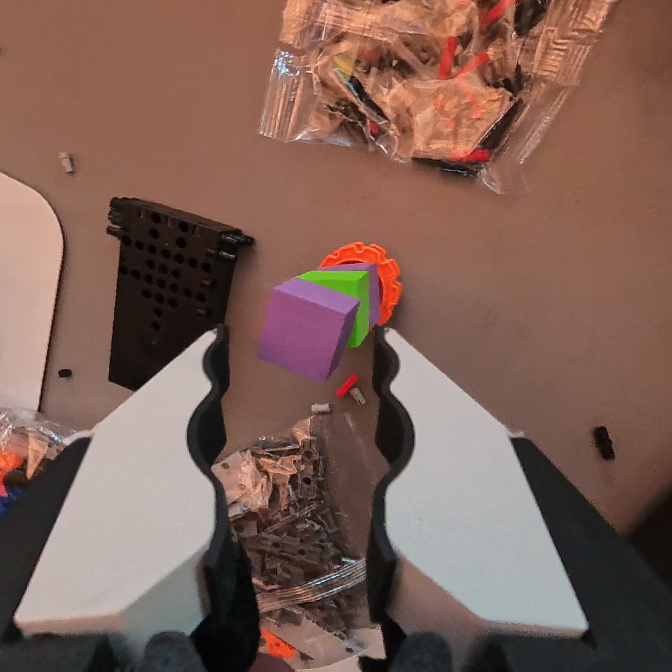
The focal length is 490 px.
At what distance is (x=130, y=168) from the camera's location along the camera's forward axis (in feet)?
0.890

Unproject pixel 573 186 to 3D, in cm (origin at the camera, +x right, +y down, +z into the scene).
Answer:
(9.8, -6.0, 22.2)

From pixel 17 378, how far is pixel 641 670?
377 millimetres

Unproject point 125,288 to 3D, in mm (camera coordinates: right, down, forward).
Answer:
(-117, -24, 262)

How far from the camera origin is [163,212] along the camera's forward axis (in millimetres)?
248

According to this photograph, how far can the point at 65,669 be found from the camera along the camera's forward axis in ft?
0.167

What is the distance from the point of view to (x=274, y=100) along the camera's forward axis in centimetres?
22.7

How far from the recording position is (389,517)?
0.074 metres

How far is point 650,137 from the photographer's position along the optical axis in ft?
0.694

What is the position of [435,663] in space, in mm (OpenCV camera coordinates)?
(11, 39, 54)

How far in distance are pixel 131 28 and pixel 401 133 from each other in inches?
5.88

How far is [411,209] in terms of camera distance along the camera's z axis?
0.787ft

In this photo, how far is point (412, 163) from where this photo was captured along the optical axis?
23.5 centimetres

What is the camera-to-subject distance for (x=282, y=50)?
228 millimetres
